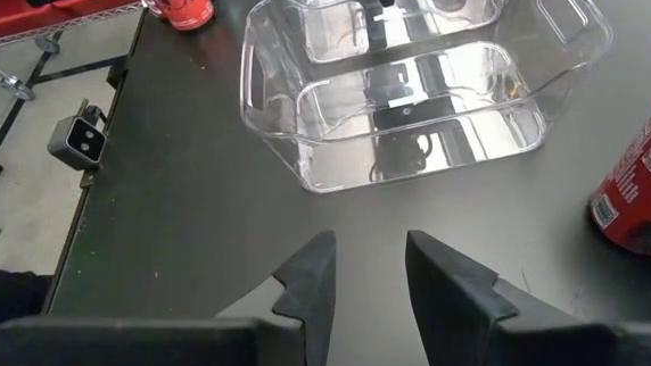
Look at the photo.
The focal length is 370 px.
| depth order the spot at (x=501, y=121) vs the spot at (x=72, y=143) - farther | The spot at (x=72, y=143) |
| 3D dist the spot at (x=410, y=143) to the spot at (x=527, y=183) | 10.7 centimetres |
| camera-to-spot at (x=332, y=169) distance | 35.4 centimetres |
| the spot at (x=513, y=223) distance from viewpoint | 28.7 centimetres |
